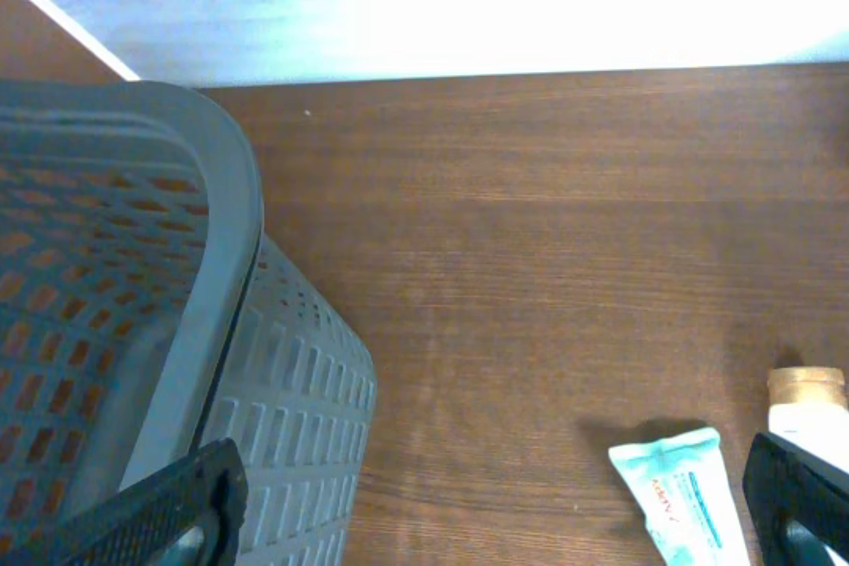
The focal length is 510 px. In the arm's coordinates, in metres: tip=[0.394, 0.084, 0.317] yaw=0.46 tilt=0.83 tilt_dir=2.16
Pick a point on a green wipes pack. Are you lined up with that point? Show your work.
Green wipes pack: pixel (673, 472)
Where the gripper would land if it went straight down: (555, 476)
Offset right in the image: about 0.084 m
Offset up in the image: about 0.002 m
Image right, in the arm's axes = (cos(yaw), sin(yaw)) = (cos(0.46), sin(0.46)) = (0.896, 0.444)
Image up, in the arm's axes = (-sin(yaw), cos(yaw)) = (-0.444, 0.896)
Move = offset right * image right + offset up * image up = 0.084 * (0.896, 0.444) + 0.002 * (-0.444, 0.896) = (0.074, 0.039) m
Target = tip + move = (0.394, 0.084) + (0.074, 0.039) = (0.468, 0.123) m
Distance to move = sqrt(0.074^2 + 0.039^2) = 0.084 m
Lined up (within 0.02 m)? 0.084 >= 0.02, so no
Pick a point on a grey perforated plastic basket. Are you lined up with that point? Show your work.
Grey perforated plastic basket: pixel (131, 244)
Where the gripper would land if it went straight down: (555, 476)
Offset right in the image: about -0.274 m
Offset up in the image: about 0.143 m
Image right, in the arm's axes = (cos(yaw), sin(yaw)) = (cos(0.46), sin(0.46)) = (0.896, 0.444)
Image up, in the arm's axes = (-sin(yaw), cos(yaw)) = (-0.444, 0.896)
Move = offset right * image right + offset up * image up = -0.274 * (0.896, 0.444) + 0.143 * (-0.444, 0.896) = (-0.309, 0.006) m
Target = tip + move = (0.394, 0.084) + (-0.309, 0.006) = (0.085, 0.090) m
Distance to move = sqrt((-0.309)^2 + 0.006^2) = 0.309 m
Lined up (within 0.02 m)? 0.309 >= 0.02, so no
